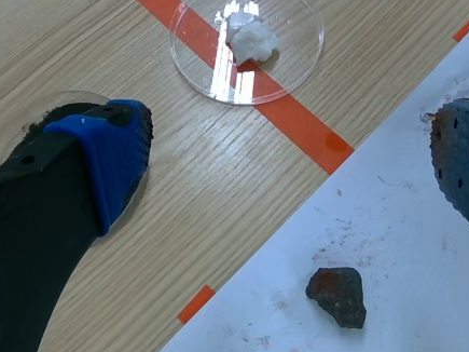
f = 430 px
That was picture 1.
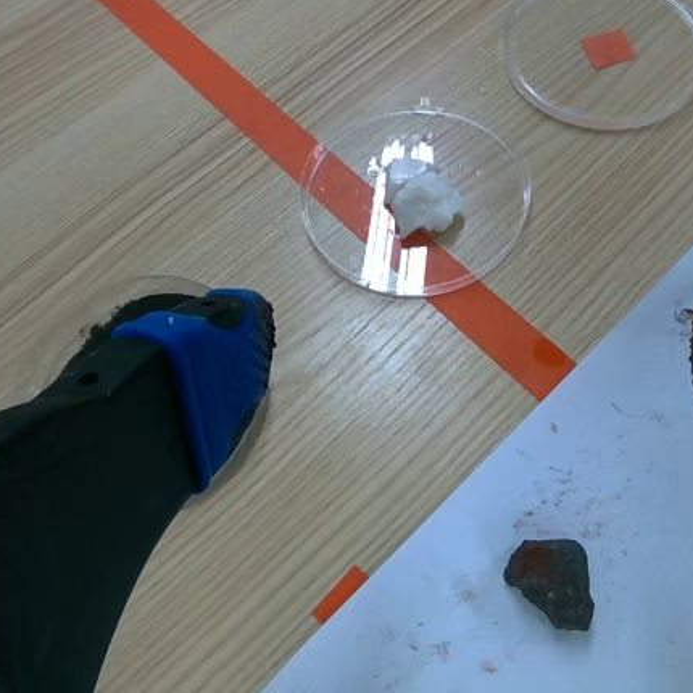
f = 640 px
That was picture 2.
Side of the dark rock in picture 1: right.
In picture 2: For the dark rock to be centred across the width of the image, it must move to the left.
